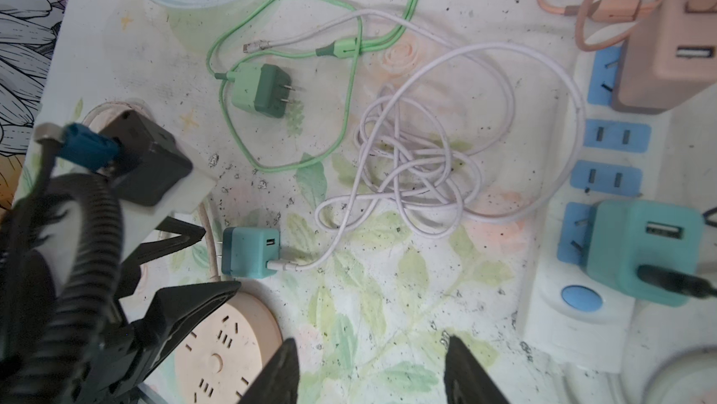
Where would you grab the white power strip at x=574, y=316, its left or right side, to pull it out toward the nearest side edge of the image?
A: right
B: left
A
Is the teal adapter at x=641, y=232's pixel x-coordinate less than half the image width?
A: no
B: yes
A
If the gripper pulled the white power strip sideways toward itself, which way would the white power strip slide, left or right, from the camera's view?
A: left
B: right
A
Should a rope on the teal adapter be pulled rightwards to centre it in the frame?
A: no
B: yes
A
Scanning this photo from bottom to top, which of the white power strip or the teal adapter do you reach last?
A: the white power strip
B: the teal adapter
B
